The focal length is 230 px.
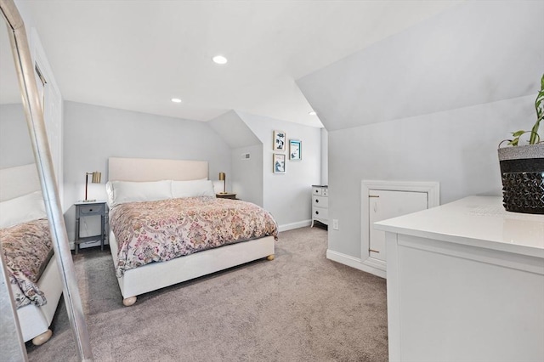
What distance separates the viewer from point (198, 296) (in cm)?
206

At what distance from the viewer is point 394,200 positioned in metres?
2.34

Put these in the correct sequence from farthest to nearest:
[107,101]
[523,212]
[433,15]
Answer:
[107,101]
[433,15]
[523,212]

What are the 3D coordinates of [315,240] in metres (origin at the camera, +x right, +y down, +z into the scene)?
(0.73, 0.98, 3.85)

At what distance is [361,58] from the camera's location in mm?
2010

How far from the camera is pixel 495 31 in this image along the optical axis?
1.43 metres

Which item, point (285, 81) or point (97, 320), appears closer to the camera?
point (97, 320)

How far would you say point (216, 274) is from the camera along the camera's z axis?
254cm

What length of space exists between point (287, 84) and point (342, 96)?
70 cm

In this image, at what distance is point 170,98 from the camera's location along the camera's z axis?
10.9ft

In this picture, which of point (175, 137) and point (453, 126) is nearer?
point (453, 126)

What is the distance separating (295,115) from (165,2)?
2855mm

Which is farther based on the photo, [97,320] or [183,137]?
[183,137]

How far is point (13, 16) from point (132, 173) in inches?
121

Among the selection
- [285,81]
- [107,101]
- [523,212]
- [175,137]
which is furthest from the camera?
[175,137]

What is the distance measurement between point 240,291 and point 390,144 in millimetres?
2070

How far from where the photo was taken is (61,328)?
163 cm

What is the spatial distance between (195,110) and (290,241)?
2692 millimetres

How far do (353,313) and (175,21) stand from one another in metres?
2.55

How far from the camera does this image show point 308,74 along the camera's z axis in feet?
8.00

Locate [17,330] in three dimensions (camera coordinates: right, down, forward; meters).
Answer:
(-0.90, 0.53, 0.82)

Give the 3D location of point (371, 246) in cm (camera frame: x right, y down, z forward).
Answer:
(108, 71, 251)

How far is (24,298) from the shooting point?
1356 millimetres
